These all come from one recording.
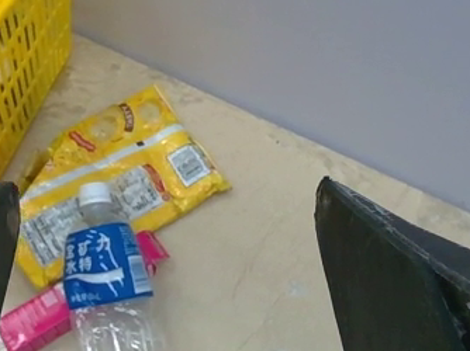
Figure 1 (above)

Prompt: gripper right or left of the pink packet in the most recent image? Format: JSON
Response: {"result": "right"}

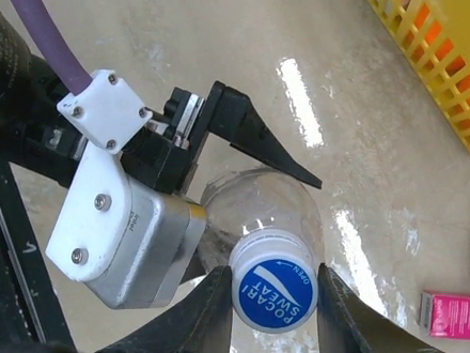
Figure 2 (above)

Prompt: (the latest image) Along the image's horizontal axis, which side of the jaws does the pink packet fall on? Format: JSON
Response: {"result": "right"}

